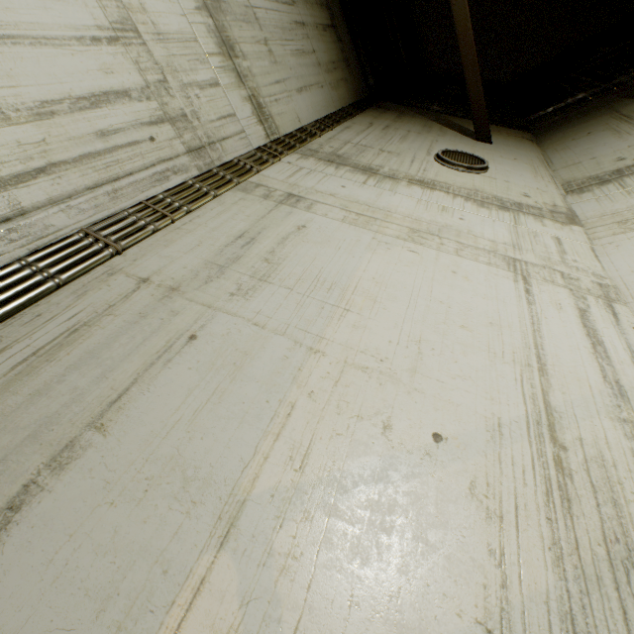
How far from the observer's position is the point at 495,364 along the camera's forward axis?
6.37 ft

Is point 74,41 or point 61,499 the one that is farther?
point 74,41

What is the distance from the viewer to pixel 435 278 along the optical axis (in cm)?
254

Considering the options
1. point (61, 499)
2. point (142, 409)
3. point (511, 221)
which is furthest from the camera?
point (511, 221)

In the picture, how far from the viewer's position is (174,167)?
3059mm

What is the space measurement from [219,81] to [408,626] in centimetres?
487

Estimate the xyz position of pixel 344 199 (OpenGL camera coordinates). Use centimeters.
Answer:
(30, 127, -344)

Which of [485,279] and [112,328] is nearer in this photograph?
[112,328]

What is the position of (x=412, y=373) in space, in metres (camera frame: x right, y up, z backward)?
(0.54, -0.32, -1.80)

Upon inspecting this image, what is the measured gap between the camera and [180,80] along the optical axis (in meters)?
3.26

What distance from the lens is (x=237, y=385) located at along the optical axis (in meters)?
1.61

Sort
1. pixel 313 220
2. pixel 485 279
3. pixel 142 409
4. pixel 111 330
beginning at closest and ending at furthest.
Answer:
pixel 142 409 → pixel 111 330 → pixel 485 279 → pixel 313 220

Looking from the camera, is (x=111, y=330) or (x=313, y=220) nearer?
(x=111, y=330)

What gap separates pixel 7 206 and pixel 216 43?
3219mm

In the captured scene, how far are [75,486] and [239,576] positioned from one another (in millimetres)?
705

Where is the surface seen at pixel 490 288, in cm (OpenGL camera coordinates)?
(139, 23, -253)

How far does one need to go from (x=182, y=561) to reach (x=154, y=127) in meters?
3.35

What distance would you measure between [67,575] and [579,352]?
112 inches

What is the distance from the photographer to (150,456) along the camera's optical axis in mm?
1316

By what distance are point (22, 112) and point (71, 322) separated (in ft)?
5.15

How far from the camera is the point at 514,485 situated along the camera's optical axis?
1413mm

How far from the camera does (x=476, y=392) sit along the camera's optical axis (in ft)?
5.79

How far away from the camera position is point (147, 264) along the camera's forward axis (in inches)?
87.7
